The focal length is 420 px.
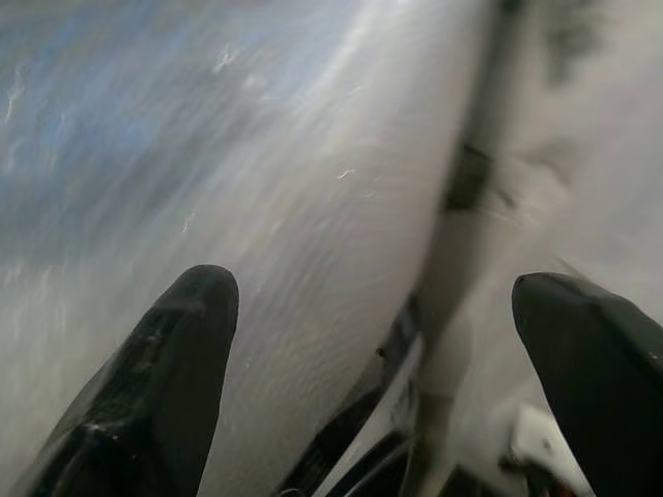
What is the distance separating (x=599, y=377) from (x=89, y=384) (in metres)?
0.083

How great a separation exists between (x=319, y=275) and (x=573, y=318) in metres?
0.128

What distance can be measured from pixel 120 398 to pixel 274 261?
0.113m

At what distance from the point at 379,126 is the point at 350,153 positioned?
0.027 meters

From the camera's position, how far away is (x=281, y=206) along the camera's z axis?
0.552 feet

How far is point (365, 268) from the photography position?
0.223 meters

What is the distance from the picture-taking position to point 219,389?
9.0cm

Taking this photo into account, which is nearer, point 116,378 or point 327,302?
point 116,378

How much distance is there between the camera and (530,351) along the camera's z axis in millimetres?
97

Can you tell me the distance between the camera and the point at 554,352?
87mm

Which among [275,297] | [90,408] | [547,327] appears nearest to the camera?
[90,408]

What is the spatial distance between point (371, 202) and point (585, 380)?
147 mm

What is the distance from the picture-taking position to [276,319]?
18.2cm

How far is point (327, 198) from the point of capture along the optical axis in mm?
188

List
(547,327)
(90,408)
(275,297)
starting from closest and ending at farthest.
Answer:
(90,408), (547,327), (275,297)

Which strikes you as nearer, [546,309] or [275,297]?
[546,309]

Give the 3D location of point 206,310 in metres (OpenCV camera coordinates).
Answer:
(-0.024, 0.012, 0.079)

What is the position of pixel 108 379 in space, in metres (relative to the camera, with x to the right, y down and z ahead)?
(-0.033, 0.019, 0.062)

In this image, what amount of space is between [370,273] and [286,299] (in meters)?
0.061

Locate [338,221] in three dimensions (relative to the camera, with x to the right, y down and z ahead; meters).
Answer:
(0.001, -0.012, 0.196)

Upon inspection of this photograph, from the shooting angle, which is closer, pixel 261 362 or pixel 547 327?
pixel 547 327

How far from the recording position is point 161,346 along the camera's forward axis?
66 mm

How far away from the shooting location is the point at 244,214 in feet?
0.512
